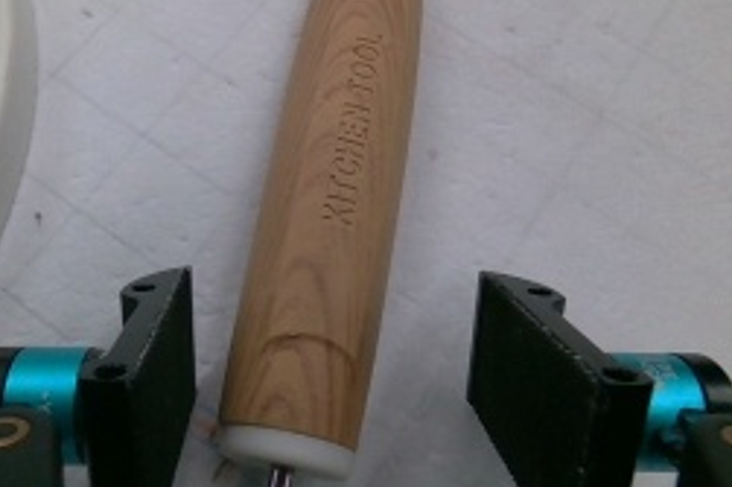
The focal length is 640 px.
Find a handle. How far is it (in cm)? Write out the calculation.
Position in the image: (319, 258)
Endpoints: (266, 189), (395, 213)
Span in the image = sqrt((395 - 266)^2 + (213 - 189)^2) = 131 px
Actual span: about 2.2 cm
Distance = focal length * actual span / span in the image = 640 * 2.2 / 131 = 10.7 cm
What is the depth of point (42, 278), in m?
0.115
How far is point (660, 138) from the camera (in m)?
0.130
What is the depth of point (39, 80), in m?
0.128
